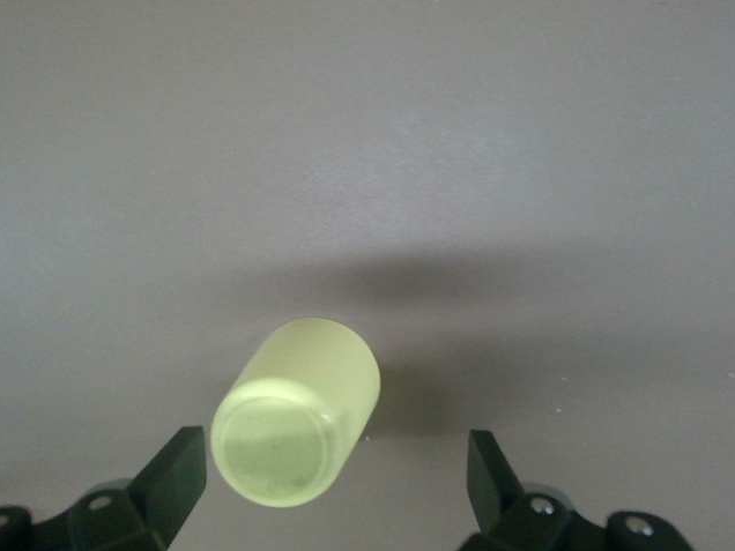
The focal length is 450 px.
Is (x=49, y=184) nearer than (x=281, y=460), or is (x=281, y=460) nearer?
(x=281, y=460)

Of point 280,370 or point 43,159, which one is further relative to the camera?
point 43,159

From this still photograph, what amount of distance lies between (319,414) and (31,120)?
24.4 cm

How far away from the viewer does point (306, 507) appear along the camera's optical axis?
272 mm

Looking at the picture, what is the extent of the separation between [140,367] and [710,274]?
0.329 metres

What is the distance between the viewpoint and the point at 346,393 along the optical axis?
19.5 cm

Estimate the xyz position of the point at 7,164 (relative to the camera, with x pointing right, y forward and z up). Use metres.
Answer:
(-0.213, 0.264, 0.066)

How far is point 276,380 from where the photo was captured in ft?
0.600

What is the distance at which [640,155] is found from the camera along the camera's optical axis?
234 millimetres

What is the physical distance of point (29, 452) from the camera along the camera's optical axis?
0.283 metres

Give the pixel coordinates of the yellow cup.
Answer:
(296, 426)

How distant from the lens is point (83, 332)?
0.271 meters

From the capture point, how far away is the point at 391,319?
25.5cm

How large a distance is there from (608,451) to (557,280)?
0.103 meters

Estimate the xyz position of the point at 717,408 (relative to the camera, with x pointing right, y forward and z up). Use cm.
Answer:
(19.3, 24.3, -7.4)

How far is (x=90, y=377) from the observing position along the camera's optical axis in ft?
0.900

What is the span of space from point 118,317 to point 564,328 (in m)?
0.260
